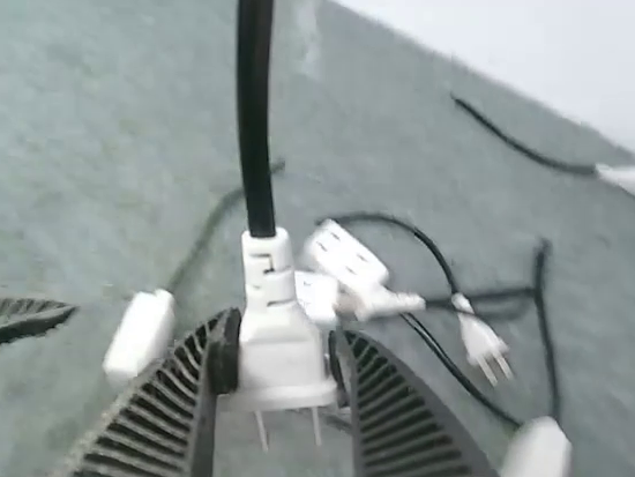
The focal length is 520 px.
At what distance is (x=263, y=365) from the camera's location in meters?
0.113

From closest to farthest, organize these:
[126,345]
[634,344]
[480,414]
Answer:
[126,345], [480,414], [634,344]

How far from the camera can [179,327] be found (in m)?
0.313

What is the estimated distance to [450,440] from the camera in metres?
0.087

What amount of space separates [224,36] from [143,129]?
0.115 m

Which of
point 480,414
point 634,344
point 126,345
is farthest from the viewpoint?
point 634,344

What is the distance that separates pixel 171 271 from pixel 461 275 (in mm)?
191

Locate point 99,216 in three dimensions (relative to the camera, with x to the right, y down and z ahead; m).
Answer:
(-0.144, -0.014, 0.345)

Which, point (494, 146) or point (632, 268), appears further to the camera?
point (494, 146)

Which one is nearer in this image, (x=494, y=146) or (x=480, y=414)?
(x=480, y=414)

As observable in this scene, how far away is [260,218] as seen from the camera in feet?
0.342

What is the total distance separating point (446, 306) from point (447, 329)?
0.015 metres

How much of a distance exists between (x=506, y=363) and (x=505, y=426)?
1.50 inches

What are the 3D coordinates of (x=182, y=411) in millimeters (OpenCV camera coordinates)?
(-24, 31, 94)

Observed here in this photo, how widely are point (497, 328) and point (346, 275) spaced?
105 mm

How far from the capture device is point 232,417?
0.955ft

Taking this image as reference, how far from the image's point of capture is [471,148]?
0.406 meters

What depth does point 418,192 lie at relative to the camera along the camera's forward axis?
38.0cm

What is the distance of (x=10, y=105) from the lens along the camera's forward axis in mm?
382

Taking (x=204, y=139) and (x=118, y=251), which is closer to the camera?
(x=118, y=251)

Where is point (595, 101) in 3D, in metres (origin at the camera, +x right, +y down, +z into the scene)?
(0.219, -0.108, 0.414)

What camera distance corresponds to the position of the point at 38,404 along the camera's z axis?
284 millimetres

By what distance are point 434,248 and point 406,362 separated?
0.270 feet
